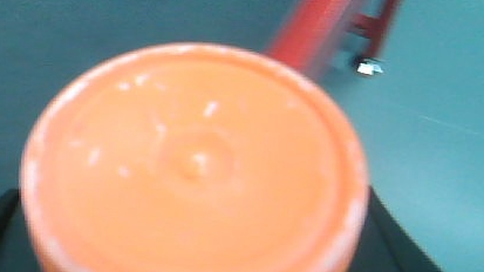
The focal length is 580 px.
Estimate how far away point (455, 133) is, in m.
1.581
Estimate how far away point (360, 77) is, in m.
1.751
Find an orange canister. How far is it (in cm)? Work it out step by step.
Position in the image: (193, 169)
Edges: (24, 205), (366, 205)
Size in the image = 366 - 24 = 342 px
True size: about 4.8 cm
Distance from the camera = focal length * true size / size in the image = 580 * 4.8 / 342 = 8.1 cm
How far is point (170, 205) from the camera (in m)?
0.080
